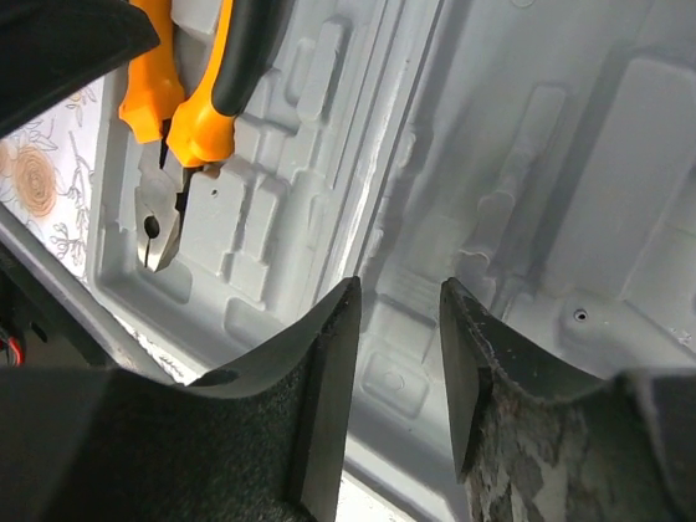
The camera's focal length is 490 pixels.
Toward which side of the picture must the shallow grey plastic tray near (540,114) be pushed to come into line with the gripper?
left
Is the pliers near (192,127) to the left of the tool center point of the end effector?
Yes
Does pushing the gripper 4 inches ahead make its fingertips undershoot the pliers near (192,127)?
No
